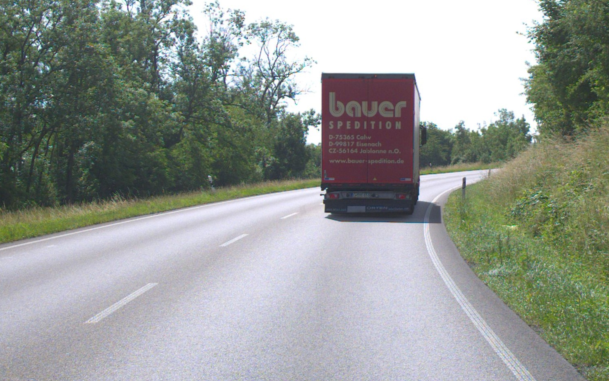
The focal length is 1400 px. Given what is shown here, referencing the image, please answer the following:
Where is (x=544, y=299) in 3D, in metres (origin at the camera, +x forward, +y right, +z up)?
(15.45, 2.65, -1.19)

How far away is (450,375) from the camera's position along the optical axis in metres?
10.3

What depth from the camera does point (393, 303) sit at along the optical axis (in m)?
15.3

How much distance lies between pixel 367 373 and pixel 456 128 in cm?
2758

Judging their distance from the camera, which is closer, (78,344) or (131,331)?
(78,344)

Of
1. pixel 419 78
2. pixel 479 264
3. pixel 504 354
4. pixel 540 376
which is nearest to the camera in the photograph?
pixel 540 376

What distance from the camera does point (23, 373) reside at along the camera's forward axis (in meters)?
10.2

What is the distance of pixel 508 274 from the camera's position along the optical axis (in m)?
18.3

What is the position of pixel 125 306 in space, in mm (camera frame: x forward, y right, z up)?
(14837, -1892, -1210)

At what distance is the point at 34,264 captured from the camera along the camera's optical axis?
20.7 metres

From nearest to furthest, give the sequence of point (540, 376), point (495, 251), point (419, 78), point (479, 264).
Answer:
point (540, 376), point (479, 264), point (495, 251), point (419, 78)

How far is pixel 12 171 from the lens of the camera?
3075 inches

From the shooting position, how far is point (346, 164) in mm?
37605

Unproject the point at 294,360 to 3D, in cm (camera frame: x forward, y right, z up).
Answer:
(1093, -8, -131)

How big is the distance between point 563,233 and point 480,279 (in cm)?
690

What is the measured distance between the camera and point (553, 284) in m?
17.0

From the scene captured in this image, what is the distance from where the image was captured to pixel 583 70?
145ft

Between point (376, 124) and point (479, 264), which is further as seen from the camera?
point (376, 124)

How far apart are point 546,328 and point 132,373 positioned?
15.2 ft

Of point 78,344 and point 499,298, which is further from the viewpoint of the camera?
point 499,298

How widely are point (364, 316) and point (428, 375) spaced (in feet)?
12.8

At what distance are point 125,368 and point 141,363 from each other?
40 cm

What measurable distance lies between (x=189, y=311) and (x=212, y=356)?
3.49 metres
